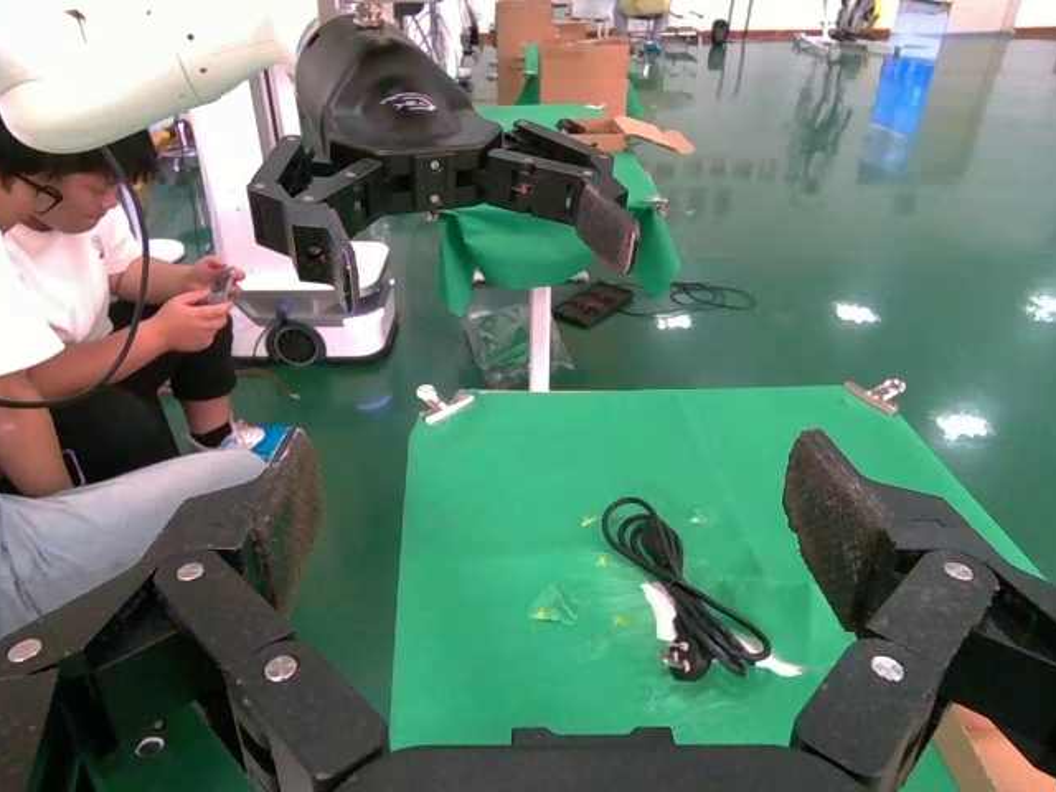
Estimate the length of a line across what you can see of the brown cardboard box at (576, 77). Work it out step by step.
True size ≈ 31.6 cm
Edges: (542, 77), (627, 77)
Apparent size = 627 - 542 = 85 px
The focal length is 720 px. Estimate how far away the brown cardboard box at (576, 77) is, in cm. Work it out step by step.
Depth = focal length · true size / apparent size = 720 · 31.6 / 85 = 267.7 cm
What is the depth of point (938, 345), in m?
2.430
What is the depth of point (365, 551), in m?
1.783
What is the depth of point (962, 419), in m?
2.070
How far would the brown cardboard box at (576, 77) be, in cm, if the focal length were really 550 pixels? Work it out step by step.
Depth = focal length · true size / apparent size = 550 · 31.6 / 85 = 204.5 cm
